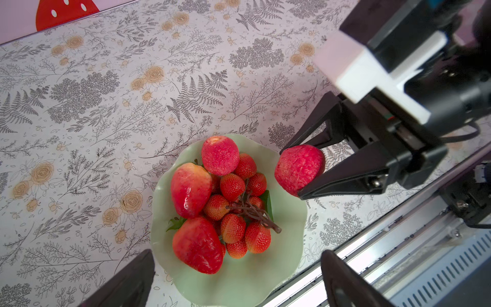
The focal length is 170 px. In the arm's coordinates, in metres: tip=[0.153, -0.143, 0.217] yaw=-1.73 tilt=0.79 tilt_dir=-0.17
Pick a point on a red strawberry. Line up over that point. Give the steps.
Red strawberry: pixel (232, 228)
Where the gripper would land: (237, 235)
Offset right in the image ≈ -0.006 m
Offset up in the image ≈ 0.008 m
Image right, in the arm's axes = (cos(yaw), sin(yaw)) = (cos(-1.73), sin(-1.73)) = (-0.159, -0.987)
Image up, in the arm's axes = (-sin(yaw), cos(yaw)) = (0.987, -0.159)
Move = offset right × image right + offset up × image up = -0.006 × (-0.159, -0.987) + 0.008 × (0.987, -0.159) = (0.009, 0.005) m
New position = tip + move = (0.153, -0.143) + (0.009, 0.005) = (0.162, -0.138) m
Distance to move = √(0.009² + 0.005²) = 0.010 m
Lined up before moving (within 0.02 m)? 0.010 < 0.02, so yes
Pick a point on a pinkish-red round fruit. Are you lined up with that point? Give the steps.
Pinkish-red round fruit: pixel (219, 149)
Where the gripper would land: (237, 235)
Offset right in the image ≈ -0.025 m
Offset up in the image ≈ 0.102 m
Image right, in the arm's axes = (cos(yaw), sin(yaw)) = (cos(-1.73), sin(-1.73)) = (-0.159, -0.987)
Image up, in the arm's axes = (-sin(yaw), cos(yaw)) = (0.987, -0.159)
Move = offset right × image right + offset up × image up = -0.025 × (-0.159, -0.987) + 0.102 × (0.987, -0.159) = (0.105, 0.008) m
New position = tip + move = (0.153, -0.143) + (0.105, 0.008) = (0.258, -0.135) m
Distance to move = √(0.105² + 0.008²) = 0.105 m
Lined up (within 0.02 m)? 0.105 ≥ 0.02, so no
